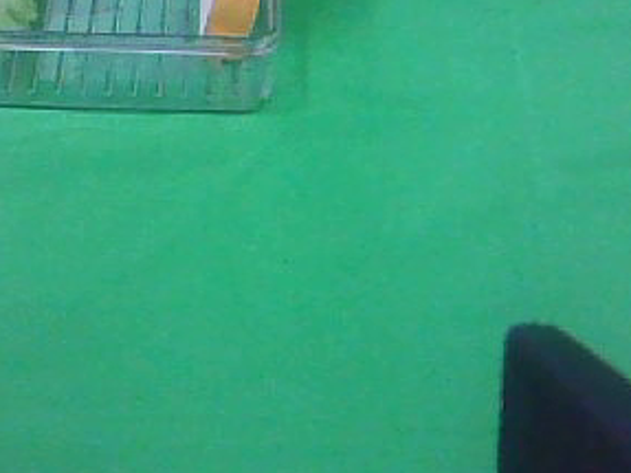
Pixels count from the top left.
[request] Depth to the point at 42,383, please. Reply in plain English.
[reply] 38.2 cm from the camera.
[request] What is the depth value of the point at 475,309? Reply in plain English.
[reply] 41.6 cm or so.
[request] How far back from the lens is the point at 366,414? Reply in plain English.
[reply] Its depth is about 38.8 cm.
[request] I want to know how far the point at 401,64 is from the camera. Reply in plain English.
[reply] I'd say 48.4 cm.
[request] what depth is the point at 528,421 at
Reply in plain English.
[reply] Maybe 11.6 cm.
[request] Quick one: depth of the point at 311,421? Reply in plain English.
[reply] About 38.4 cm.
